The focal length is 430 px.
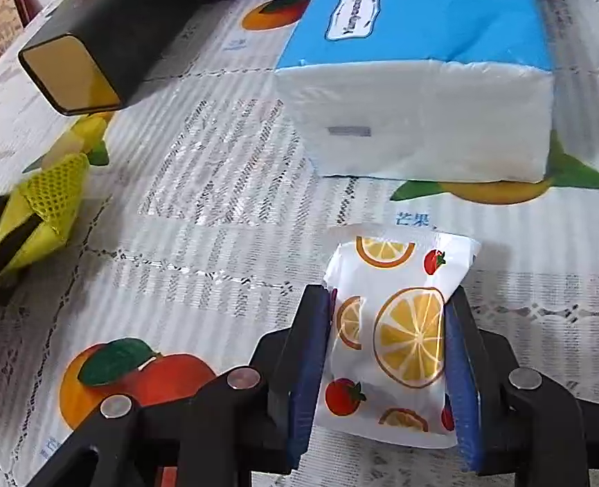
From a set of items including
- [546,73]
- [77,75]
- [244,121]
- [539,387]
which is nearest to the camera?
[539,387]

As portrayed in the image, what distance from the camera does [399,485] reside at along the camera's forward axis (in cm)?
10.5

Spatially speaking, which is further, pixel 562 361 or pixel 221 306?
pixel 221 306

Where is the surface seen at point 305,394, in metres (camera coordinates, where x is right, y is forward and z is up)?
(0.000, 0.083, -0.031)

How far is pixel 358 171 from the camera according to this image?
158 mm

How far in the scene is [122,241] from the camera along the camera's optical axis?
18.4cm

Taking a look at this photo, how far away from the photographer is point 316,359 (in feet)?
0.314

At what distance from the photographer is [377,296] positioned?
0.118 m

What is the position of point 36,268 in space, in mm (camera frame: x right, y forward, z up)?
(-141, 195, -17)

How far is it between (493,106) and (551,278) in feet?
0.191

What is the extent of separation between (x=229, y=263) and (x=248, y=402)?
0.287 ft

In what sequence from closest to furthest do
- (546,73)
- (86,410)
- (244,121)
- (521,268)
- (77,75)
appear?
(546,73)
(521,268)
(86,410)
(244,121)
(77,75)

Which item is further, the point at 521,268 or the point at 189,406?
the point at 521,268

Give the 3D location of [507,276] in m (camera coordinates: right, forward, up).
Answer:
(0.065, 0.124, -0.012)

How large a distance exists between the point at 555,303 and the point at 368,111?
8.6 cm

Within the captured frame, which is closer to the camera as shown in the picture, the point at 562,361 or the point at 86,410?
the point at 562,361

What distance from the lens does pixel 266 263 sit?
155 mm

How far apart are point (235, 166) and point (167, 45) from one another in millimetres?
145

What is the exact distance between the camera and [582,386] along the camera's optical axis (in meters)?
0.099

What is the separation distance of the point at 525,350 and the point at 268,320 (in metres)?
0.083

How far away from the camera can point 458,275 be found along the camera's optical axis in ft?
0.370

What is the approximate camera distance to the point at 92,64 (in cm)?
21.3

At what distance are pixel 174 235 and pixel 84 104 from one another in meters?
0.150
